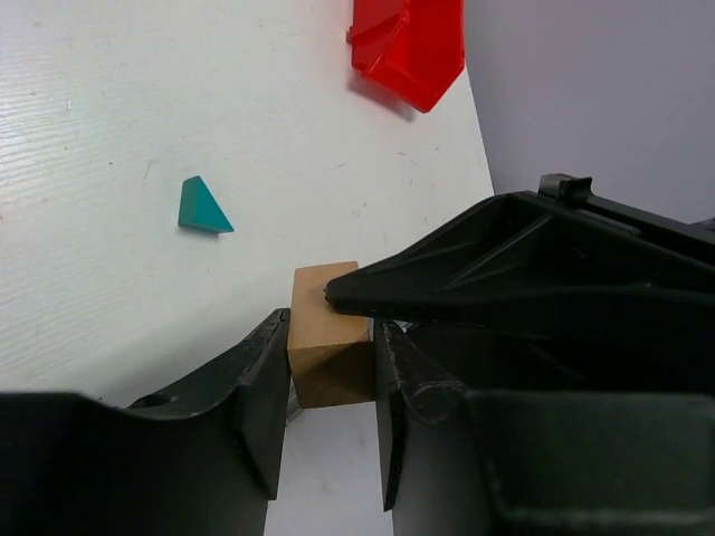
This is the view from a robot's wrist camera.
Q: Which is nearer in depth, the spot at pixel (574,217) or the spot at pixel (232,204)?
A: the spot at pixel (574,217)
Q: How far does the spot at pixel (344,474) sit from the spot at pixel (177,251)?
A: 28.7 cm
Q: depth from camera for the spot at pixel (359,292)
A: 13.7 cm
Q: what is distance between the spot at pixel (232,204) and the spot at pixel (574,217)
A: 28.9 cm
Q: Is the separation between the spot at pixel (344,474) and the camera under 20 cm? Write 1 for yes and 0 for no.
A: 0
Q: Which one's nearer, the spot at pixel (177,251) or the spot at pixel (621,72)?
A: the spot at pixel (177,251)
